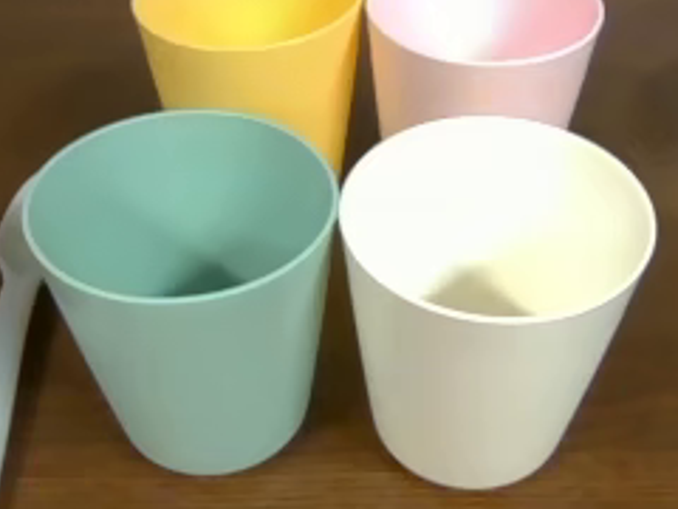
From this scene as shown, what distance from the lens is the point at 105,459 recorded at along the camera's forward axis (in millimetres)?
275

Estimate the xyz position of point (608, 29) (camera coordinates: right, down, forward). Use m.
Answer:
(0.133, -0.110, 0.458)

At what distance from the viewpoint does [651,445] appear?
10.75 inches

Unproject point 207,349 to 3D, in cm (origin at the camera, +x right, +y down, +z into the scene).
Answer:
(-3.1, 2.3, 21.7)

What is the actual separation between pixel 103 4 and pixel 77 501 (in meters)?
0.31

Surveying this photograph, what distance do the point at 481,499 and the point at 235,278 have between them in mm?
102

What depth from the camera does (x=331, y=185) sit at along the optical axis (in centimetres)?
23.2

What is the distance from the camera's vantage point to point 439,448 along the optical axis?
246mm

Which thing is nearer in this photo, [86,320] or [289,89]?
[86,320]

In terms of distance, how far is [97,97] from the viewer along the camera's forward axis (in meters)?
0.42

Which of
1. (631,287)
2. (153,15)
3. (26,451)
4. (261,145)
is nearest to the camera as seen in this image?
(631,287)

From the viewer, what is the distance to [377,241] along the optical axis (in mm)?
247

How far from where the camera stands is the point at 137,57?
0.45 meters

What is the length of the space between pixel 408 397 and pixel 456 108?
0.10m

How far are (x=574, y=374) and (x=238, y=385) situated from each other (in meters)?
0.08

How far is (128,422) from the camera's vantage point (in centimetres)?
25.8

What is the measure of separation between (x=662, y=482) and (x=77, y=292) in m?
0.17

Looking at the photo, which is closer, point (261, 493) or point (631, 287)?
point (631, 287)

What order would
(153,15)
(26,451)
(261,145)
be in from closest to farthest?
(261,145), (26,451), (153,15)

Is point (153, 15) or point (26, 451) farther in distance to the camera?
point (153, 15)

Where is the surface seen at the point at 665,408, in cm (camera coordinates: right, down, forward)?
(10.3, 4.9, 28.3)

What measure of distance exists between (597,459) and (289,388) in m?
0.10

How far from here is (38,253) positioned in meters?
0.21
